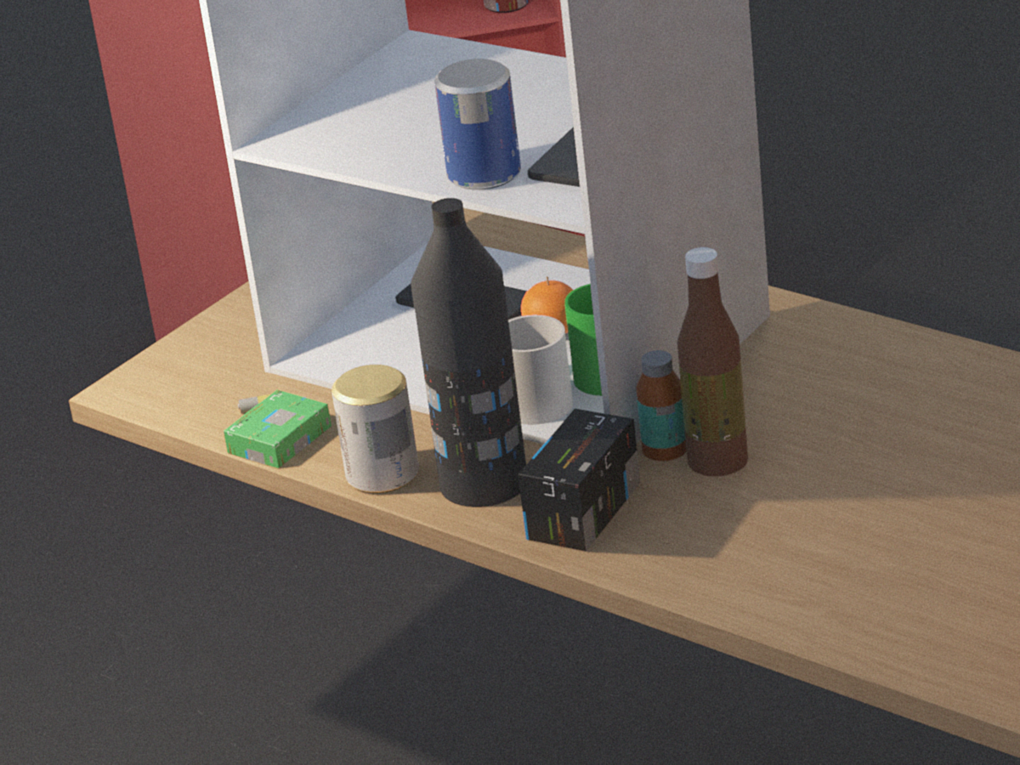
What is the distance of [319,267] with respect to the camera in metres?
3.085

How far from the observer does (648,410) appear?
9.164 feet

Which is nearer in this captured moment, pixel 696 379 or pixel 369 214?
pixel 696 379

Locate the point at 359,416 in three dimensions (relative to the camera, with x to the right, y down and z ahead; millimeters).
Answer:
(-147, 34, 2776)

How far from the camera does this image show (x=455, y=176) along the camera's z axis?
9.130ft

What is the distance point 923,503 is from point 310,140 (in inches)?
28.74

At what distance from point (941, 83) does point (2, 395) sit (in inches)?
66.75

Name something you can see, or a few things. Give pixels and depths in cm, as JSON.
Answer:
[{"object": "can", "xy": [478, 123], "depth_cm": 274.1}, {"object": "bottle", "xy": [467, 364], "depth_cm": 270.0}]

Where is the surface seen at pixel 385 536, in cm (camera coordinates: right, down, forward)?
(-16.9, 20.9, 386.2)

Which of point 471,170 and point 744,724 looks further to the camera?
point 744,724

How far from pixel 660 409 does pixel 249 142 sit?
51.7 cm

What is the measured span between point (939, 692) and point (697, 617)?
245 millimetres

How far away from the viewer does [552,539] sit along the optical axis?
2710 mm

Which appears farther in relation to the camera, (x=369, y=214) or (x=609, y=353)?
(x=369, y=214)

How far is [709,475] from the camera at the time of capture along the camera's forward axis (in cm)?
278.7

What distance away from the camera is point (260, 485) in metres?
2.908

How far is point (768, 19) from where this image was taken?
5176mm

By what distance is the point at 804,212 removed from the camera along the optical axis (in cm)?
452.7
